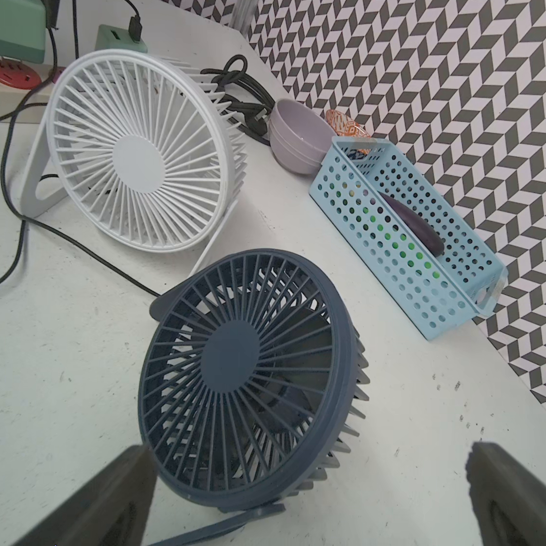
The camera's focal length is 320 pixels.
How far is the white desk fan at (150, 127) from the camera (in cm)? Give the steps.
Actual span ~ 12.9 cm
Endpoints: (112, 237), (174, 60)
Span in the image = sqrt((174 - 112)**2 + (237 - 60)**2) = 188 px
Depth = focal length * actual span / span in the image = 320 * 12.9 / 188 = 22.0 cm
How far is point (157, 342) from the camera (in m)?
0.182
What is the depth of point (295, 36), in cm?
69.5
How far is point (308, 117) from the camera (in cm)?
54.8
